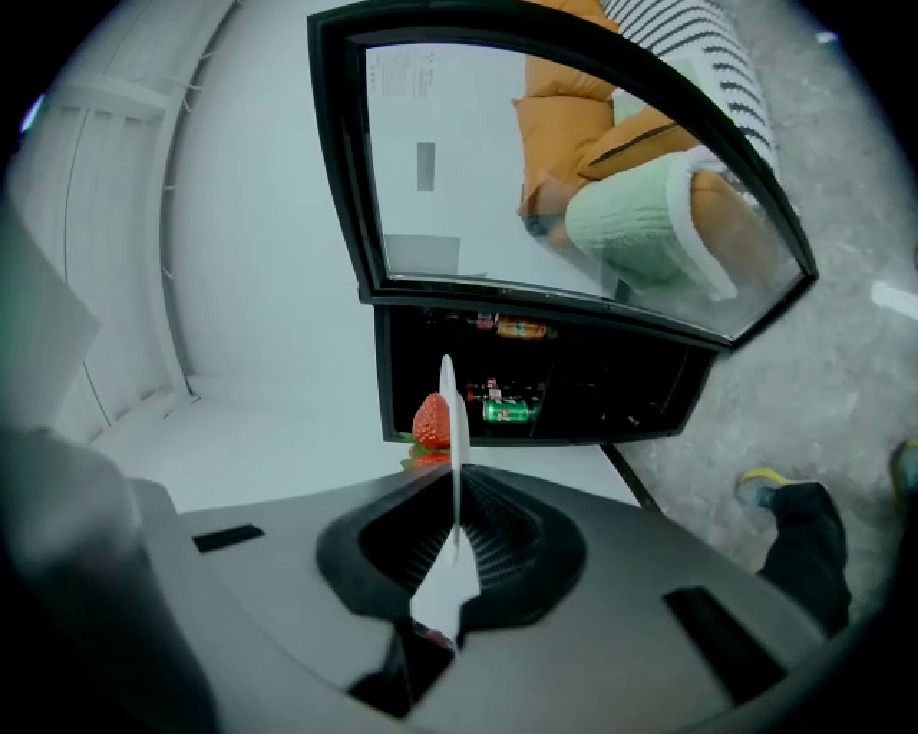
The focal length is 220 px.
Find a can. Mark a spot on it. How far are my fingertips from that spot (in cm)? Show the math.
Where the fingertips would meet: pixel (446, 464), depth ≈ 10.7 cm
Can: pixel (505, 412), depth ≈ 55.7 cm
Ahead = object depth − fingertip depth = 55.7 − 10.7 = 45.0 cm
Right of the fingertips ≈ 12.8 cm
Down from the fingertips ≈ 7.8 cm
Total distance = √(ahead² + right² + down²) = √(45.0² + 12.8² + 7.8²) = 47.4 cm
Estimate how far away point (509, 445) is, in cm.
54.1
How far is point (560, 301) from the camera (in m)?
0.356
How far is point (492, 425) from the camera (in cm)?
56.2
